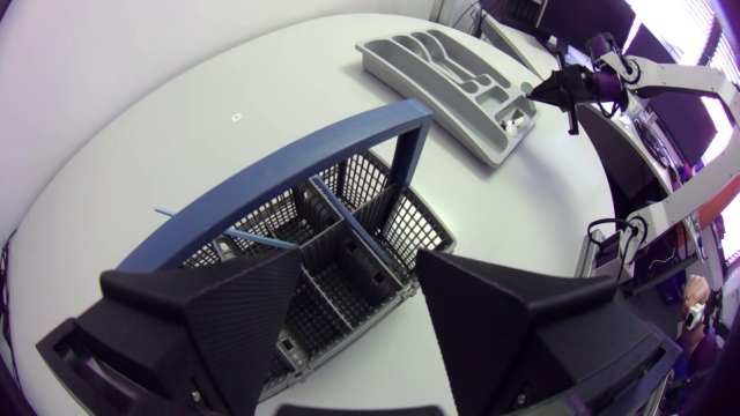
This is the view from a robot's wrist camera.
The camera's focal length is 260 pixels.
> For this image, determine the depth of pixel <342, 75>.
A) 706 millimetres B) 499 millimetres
B)
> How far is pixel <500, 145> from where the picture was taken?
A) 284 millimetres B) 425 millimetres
B)
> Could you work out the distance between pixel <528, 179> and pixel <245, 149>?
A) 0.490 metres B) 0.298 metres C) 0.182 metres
A)
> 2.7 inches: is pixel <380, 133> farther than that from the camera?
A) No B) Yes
B)
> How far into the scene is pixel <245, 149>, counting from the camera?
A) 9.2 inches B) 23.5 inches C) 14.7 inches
C)
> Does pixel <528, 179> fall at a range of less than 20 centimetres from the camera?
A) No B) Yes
A)
